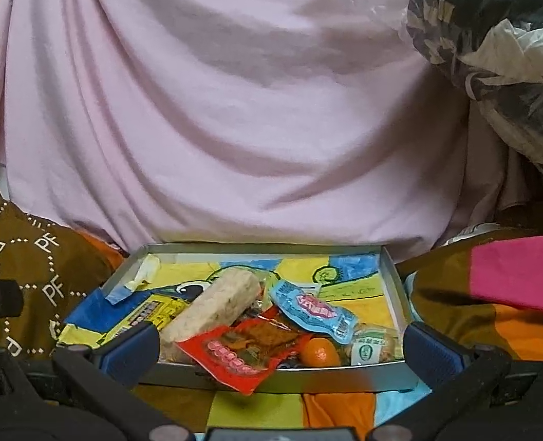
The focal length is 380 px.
how much farther is the point at (151, 133) compared to the point at (486, 29)
Measure in centimetres. Format: JSON
Answer:
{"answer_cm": 24.9}
So how far away from us is the tray at pixel (397, 287) in this picture, in centimetres? Format: JSON
Answer:
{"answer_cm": 41.4}
How far away from the viewer does the point at (297, 274) sit, in centimetres? Format: JSON
Answer:
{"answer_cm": 49.9}
